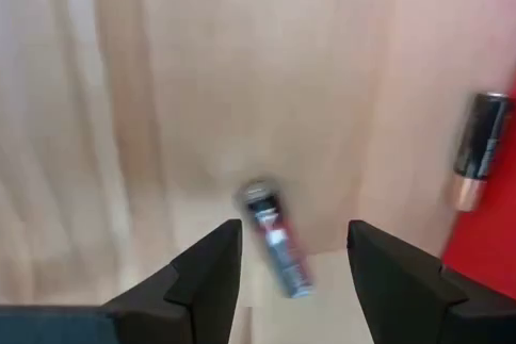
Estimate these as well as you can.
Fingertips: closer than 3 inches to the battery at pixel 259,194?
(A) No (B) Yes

B

